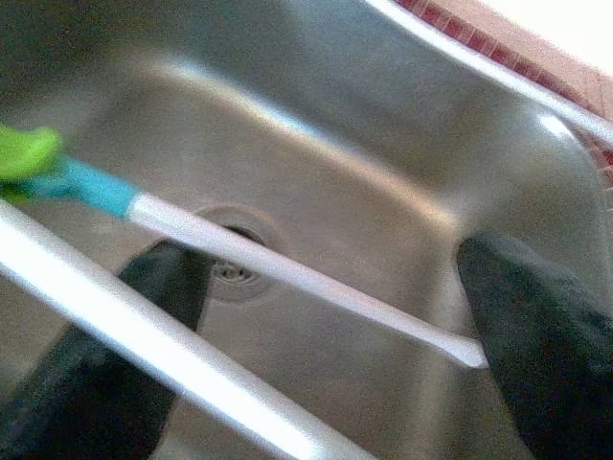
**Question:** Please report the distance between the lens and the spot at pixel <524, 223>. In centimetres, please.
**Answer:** 27.8 cm

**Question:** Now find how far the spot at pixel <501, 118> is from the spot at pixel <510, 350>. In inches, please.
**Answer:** 9.6 in

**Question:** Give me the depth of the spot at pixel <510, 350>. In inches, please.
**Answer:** 3.0 in

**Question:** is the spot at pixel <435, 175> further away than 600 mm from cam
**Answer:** no

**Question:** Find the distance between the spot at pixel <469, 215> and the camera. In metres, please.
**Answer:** 0.324 m

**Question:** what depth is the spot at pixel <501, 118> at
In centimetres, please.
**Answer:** 27.3 cm

